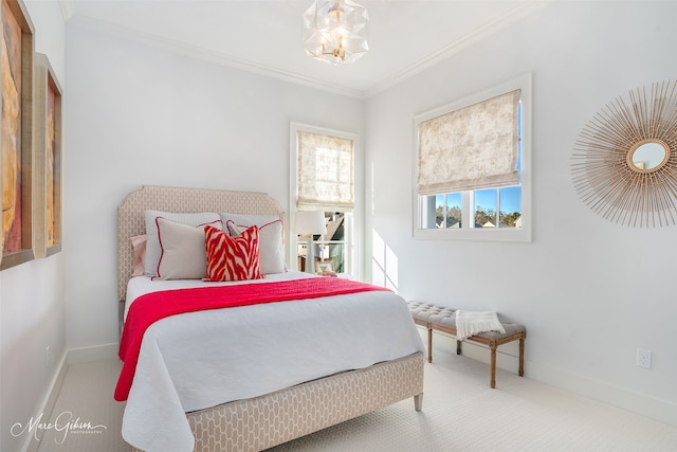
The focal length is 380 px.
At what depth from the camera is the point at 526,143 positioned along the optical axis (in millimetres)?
2896

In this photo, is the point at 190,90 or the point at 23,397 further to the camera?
the point at 190,90

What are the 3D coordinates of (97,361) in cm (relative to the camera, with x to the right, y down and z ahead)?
(-200, 112, 312)

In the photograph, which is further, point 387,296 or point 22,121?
point 387,296

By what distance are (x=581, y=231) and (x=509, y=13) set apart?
70.0 inches

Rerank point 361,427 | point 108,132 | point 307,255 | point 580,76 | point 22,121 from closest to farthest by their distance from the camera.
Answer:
point 22,121 → point 361,427 → point 580,76 → point 108,132 → point 307,255

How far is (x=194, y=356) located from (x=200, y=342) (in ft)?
0.19

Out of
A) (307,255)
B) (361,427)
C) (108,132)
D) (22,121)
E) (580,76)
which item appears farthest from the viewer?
(307,255)

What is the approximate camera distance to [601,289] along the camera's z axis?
2473 mm

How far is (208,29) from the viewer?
323cm

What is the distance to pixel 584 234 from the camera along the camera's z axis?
2.56 metres

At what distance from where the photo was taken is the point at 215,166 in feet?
12.2

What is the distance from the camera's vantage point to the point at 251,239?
299 centimetres

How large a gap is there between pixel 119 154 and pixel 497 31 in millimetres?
3384

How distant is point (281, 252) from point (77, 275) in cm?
169

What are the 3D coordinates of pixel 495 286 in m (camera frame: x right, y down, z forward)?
(1.32, 0.51, 3.15)

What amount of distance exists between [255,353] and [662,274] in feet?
7.71

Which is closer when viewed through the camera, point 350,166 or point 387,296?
point 387,296

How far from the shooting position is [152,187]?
3350 millimetres

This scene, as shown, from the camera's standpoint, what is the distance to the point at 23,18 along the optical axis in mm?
1543

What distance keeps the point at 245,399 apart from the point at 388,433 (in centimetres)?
88

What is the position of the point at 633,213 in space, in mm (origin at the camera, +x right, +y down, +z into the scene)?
(1818, -78, 2316)

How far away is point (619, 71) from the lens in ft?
7.87
